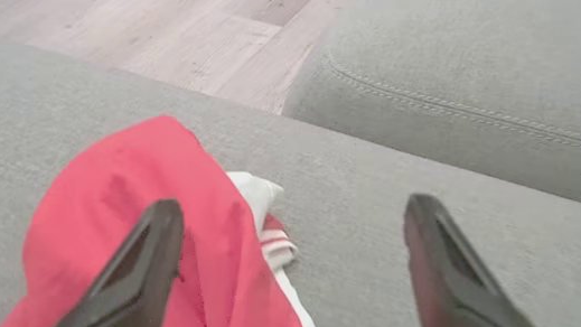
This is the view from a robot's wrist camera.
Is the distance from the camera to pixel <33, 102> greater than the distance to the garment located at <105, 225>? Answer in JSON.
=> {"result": true}
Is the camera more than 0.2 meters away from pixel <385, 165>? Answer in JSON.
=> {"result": true}
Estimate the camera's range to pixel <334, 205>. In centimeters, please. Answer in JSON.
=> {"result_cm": 30.8}
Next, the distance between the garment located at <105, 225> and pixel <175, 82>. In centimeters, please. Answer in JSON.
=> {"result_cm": 90.6}
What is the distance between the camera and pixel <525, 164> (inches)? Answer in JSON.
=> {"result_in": 17.5}
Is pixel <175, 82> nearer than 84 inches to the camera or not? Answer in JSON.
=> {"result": true}
